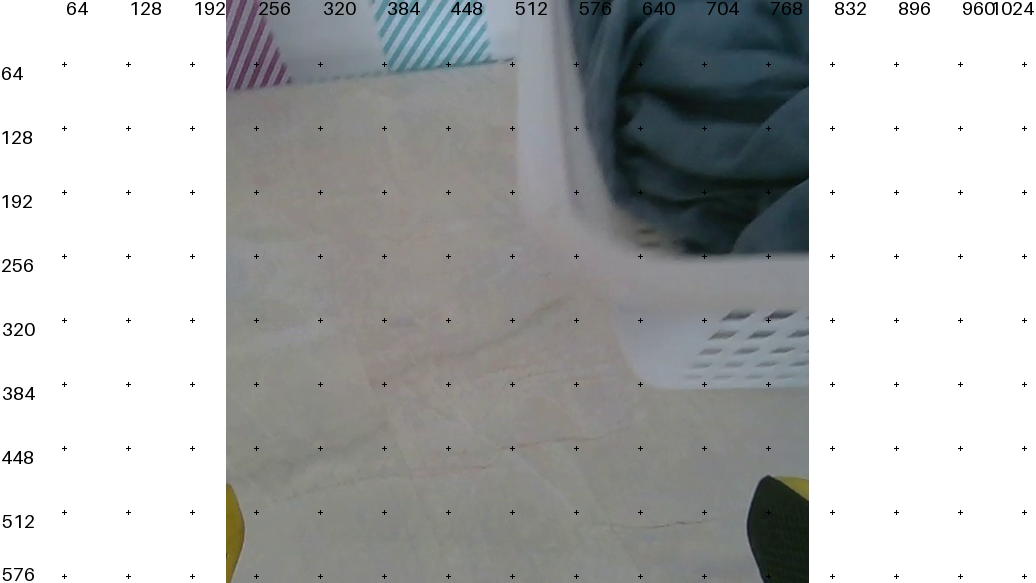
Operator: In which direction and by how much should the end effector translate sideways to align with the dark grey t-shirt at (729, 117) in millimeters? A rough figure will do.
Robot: 94 mm right
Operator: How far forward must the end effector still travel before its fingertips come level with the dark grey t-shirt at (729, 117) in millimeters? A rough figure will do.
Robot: 148 mm
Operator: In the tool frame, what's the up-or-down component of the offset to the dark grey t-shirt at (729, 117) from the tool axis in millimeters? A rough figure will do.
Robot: 53 mm up
